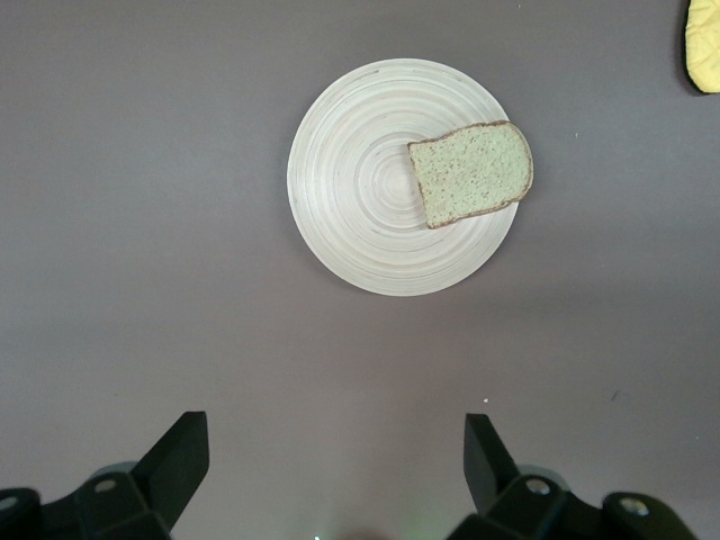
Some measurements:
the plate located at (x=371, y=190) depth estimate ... 23.7 inches
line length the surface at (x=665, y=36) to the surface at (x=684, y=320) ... 14.9 inches
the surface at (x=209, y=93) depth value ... 23.6 inches
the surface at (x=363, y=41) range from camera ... 22.8 inches
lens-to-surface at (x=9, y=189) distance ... 25.2 inches
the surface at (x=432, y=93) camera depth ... 21.9 inches
